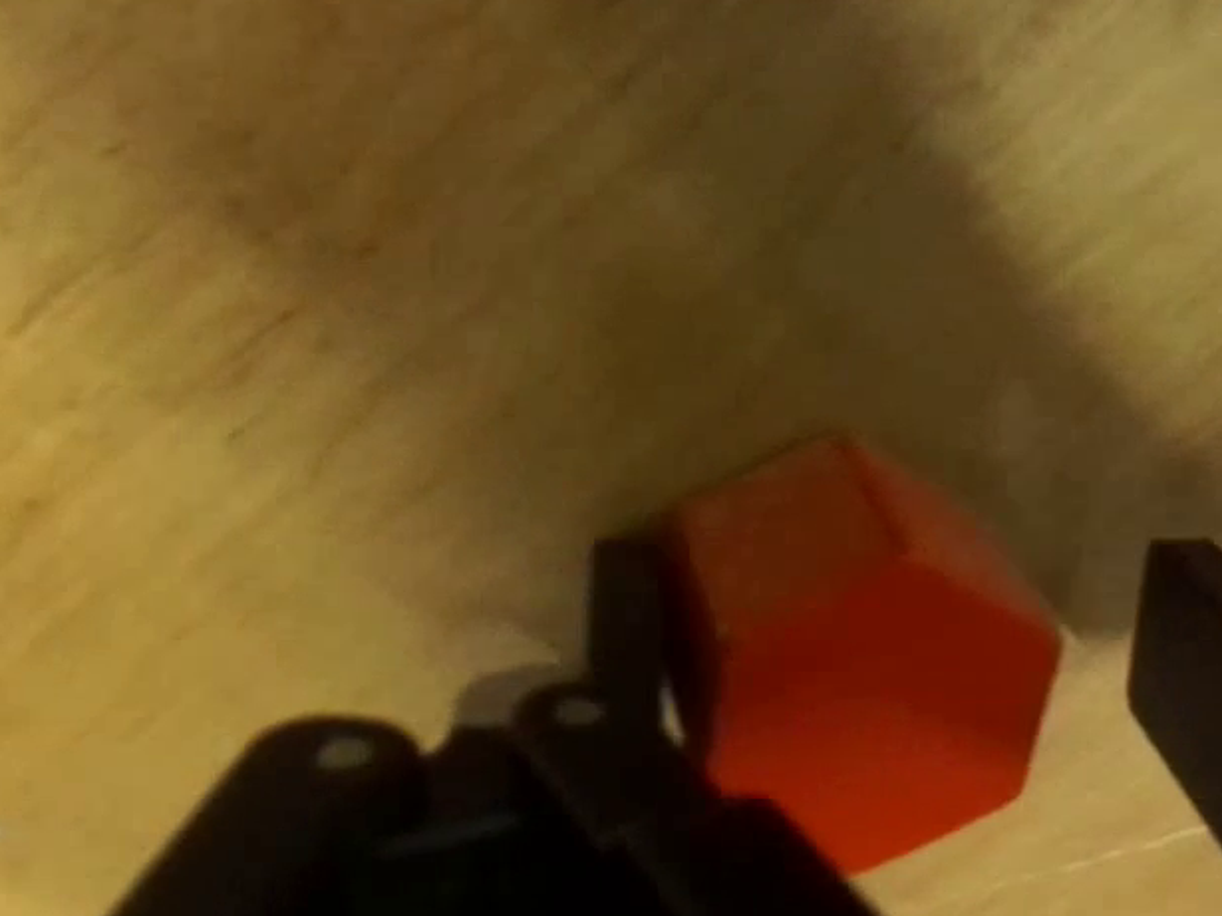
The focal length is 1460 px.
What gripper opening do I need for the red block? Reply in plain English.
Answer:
The true width of the red block is 35 mm.
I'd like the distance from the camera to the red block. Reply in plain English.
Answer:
The distance from the camera to the red block is 138 mm.
